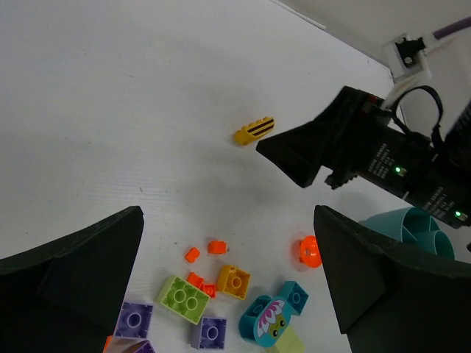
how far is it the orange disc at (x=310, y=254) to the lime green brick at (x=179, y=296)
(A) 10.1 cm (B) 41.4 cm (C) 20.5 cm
C
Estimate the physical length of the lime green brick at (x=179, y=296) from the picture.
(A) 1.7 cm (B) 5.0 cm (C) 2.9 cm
B
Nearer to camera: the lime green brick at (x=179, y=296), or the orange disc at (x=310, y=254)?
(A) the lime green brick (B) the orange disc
A
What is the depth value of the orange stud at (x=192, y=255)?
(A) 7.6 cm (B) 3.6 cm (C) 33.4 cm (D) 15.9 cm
C
